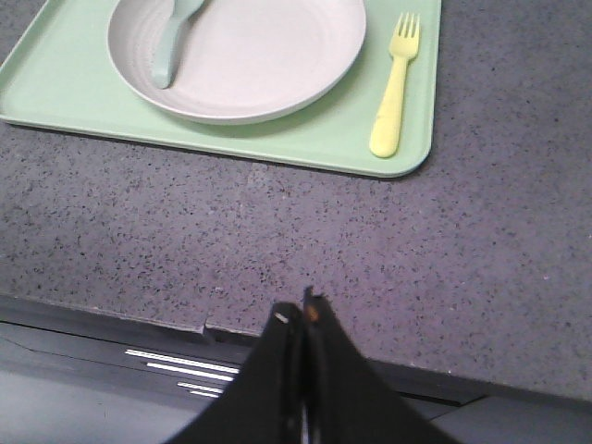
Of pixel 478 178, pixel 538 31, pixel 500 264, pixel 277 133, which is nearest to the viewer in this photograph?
pixel 500 264

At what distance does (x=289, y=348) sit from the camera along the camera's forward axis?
0.089 metres

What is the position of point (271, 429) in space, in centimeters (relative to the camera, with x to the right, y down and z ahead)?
(-0.3, 3.0, 6.3)

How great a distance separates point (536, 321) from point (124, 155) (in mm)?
322

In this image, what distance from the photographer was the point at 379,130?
35.9 centimetres

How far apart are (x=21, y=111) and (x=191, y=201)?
0.579ft

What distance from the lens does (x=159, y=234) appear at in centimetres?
33.3

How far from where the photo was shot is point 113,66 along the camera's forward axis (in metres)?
0.376

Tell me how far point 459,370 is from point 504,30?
31.1 centimetres

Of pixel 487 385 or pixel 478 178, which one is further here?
pixel 478 178

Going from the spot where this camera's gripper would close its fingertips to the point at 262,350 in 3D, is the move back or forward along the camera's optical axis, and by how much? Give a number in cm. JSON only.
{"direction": "back", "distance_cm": 2.9}

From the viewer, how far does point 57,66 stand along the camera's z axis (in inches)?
16.44

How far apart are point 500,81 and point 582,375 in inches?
9.39

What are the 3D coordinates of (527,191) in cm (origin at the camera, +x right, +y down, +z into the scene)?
(17.3, -1.5, 33.8)

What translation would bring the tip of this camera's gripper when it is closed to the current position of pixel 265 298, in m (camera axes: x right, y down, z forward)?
(-0.021, 0.027, 0.190)

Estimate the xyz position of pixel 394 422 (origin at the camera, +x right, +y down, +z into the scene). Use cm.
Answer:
(1.4, 3.0, 6.5)

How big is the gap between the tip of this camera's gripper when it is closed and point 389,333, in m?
0.191

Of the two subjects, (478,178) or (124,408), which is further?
(124,408)

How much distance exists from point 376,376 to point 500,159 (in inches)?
12.50

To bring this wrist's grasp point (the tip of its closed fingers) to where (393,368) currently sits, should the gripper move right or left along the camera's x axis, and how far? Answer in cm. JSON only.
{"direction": "right", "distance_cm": 6.1}

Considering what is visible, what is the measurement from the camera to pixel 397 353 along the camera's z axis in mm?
286

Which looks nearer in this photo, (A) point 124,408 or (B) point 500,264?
(B) point 500,264

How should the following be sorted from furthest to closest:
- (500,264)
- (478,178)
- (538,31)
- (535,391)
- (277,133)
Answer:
(538,31)
(277,133)
(478,178)
(500,264)
(535,391)

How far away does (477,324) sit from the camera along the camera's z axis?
0.293m

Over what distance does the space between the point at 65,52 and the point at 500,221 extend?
40.4 centimetres

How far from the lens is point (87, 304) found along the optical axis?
0.309 metres

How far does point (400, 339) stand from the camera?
290 millimetres
